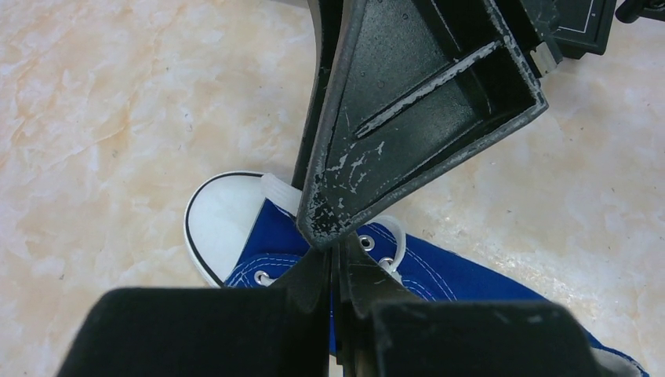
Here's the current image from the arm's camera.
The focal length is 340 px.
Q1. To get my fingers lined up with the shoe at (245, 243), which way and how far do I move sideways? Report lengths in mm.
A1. The side-to-side move that centers the gripper on the shoe at (245, 243) is 55 mm to the left.

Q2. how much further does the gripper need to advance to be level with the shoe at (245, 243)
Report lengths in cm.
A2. The forward distance from the fingertips along the tool axis to the shoe at (245, 243) is 2.4 cm.

